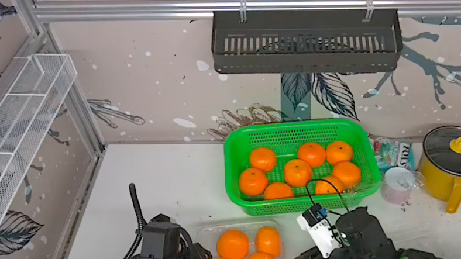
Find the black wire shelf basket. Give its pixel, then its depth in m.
(248, 41), 1.078 m
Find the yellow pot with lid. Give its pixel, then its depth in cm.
(455, 159), 102.6 cm
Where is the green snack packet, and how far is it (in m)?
(392, 152), 1.160 m
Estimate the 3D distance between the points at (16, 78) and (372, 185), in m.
0.805
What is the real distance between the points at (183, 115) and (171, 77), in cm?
12.7
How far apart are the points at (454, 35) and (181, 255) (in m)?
0.808
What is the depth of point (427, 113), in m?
1.209
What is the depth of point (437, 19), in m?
0.998
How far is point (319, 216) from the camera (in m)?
0.755
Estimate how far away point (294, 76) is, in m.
1.118
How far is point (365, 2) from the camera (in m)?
0.929
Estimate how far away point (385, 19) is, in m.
0.939
